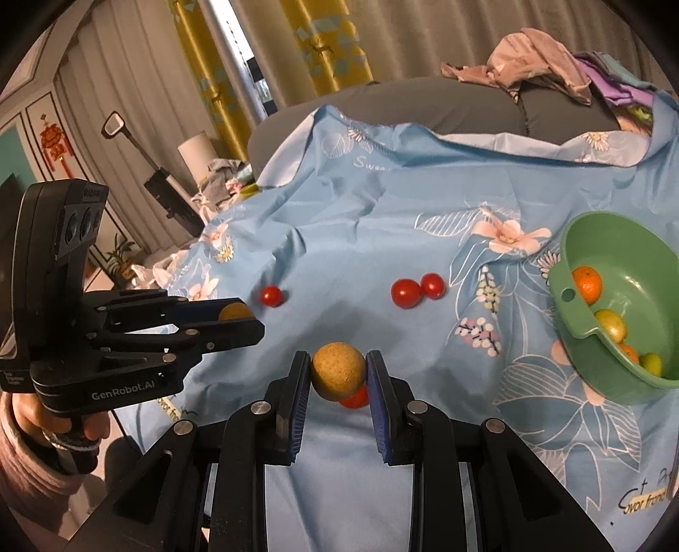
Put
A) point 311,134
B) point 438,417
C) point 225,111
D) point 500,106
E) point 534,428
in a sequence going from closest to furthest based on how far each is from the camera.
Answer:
1. point 438,417
2. point 534,428
3. point 500,106
4. point 311,134
5. point 225,111

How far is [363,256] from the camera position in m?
0.351

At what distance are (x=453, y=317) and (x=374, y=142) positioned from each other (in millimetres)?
441

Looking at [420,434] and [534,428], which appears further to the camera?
[534,428]

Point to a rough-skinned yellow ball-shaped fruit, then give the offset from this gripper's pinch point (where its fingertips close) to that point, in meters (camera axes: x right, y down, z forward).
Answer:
(338, 370), offset (-0.001, -0.004, -0.025)

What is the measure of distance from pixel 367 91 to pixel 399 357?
62.2 centimetres

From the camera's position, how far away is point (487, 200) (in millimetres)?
349

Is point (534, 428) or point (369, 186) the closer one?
point (534, 428)

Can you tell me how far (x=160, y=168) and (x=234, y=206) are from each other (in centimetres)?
89.0

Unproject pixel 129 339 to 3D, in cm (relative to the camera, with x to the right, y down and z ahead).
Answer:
(-10.4, 2.4, 9.8)

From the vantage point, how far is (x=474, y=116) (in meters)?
0.416

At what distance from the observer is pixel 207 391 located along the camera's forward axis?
0.229 metres

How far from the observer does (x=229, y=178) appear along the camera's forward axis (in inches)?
29.75

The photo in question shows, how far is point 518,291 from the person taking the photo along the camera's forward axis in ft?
0.748

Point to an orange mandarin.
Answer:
(587,283)

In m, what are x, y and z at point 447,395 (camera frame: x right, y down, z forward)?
(0.083, 0.079, 0.176)

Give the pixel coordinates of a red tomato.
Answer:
(355, 399)

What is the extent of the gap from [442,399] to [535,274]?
0.185 meters

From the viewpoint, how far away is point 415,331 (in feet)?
0.807

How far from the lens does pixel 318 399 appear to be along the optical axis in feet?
0.737
